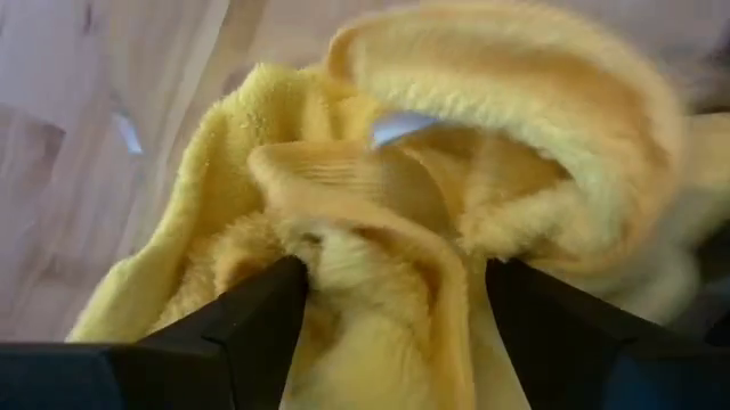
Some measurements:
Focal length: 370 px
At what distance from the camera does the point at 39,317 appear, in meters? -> 0.181 meters or so.
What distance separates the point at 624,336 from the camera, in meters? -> Approximately 0.061 meters.
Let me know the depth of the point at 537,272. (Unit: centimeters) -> The depth is 9.0 centimeters.
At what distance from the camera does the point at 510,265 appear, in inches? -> Roughly 3.8 inches from the viewpoint.
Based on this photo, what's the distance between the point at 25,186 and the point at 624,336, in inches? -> I get 9.0 inches.
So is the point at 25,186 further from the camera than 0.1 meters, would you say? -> Yep.
